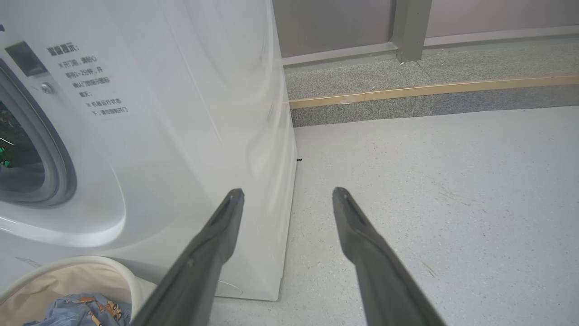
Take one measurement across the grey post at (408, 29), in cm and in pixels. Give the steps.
Real size ≈ 12.6 cm
Edge pixels: (393, 28), (425, 32)
Size in the image = √((425 − 393)² + (32 − 28)²) = 32 px
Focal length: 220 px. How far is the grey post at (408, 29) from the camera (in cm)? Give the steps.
Depth = focal length × real size / size in the image = 220 × 12.6 / 32 = 86.6 cm
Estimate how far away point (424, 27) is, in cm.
82.9
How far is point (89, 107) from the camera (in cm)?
15.0
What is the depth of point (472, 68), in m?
0.797
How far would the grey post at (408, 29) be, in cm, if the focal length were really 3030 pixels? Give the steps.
Depth = focal length × real size / size in the image = 3030 × 12.6 / 32 = 1193.1 cm
